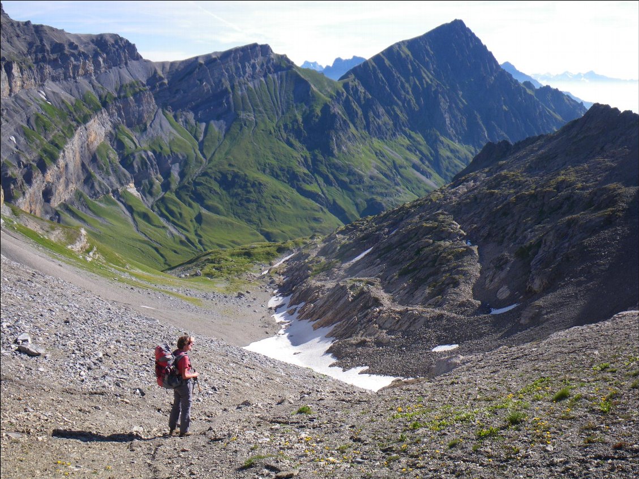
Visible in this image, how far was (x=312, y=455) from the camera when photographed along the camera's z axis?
1798 centimetres

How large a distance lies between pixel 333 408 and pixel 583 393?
11239mm

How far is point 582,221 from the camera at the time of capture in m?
68.3

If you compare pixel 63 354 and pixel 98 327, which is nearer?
pixel 63 354

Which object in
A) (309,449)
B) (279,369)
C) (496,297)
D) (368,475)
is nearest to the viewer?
(368,475)

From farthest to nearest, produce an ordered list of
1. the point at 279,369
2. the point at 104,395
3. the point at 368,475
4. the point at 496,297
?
the point at 496,297 > the point at 279,369 > the point at 104,395 > the point at 368,475

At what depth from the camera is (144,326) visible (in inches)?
1667

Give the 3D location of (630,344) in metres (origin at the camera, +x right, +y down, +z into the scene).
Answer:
(17.65, 5.95, 30.90)

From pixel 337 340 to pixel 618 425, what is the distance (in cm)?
5755

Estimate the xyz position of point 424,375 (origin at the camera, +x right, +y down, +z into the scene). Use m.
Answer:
(9.76, 12.65, 50.43)

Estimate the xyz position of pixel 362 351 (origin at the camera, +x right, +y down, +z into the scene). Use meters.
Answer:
(5.19, 13.51, 65.56)

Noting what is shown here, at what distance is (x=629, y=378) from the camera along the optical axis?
77.2 feet

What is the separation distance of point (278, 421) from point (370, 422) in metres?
3.99

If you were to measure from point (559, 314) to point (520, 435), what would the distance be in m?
38.5

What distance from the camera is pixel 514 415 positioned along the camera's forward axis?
19.6m

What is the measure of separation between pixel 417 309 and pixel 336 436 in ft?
171

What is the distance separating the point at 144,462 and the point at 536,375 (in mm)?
20598

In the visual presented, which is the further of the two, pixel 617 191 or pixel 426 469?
pixel 617 191

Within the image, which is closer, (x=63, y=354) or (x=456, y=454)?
(x=456, y=454)

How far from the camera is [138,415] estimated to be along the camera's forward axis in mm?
23738

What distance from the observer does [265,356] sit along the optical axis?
175 feet

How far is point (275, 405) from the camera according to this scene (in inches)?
1150

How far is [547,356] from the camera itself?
3371 cm
